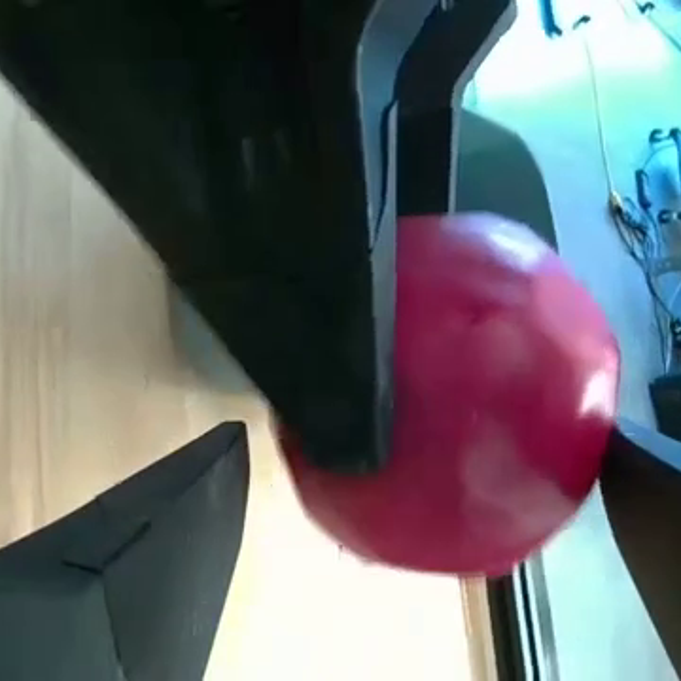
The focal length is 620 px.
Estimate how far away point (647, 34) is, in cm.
374.5
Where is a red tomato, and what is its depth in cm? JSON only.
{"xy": [507, 352], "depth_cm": 9.0}
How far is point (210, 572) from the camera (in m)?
0.085
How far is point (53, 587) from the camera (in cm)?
5.3
